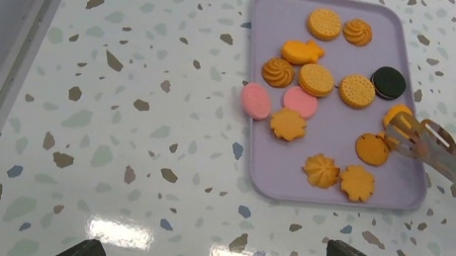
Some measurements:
Q1. gripper aperture needed for the small orange cookie at <289, 124>? Give it in meters. Tell me briefly.
A1. Something like 0.042 metres.

Q2. How far is the small orange cookie at <289, 124> away from the lilac tray at <282, 10>? Give it in meters. Tell me briefly.
A2. 0.186 metres or so.

Q3. Need depth of the small orange cookie at <289, 124> from the camera. Give it in meters. Tell me briefly.
A3. It's roughly 0.455 metres from the lens.

